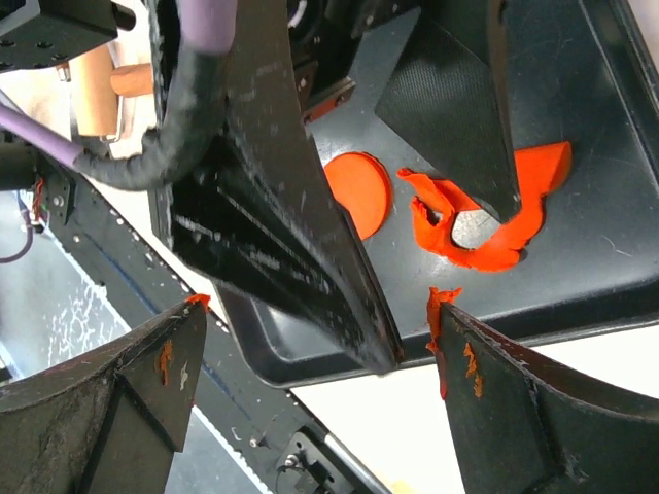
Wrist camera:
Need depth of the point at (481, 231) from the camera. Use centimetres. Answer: 27.8 centimetres.
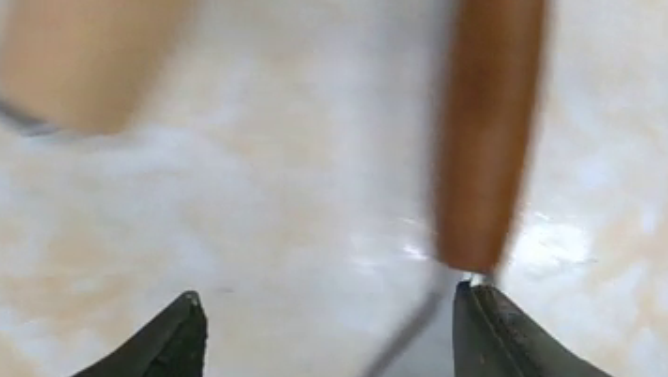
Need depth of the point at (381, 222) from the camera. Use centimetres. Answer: 24.0 centimetres.
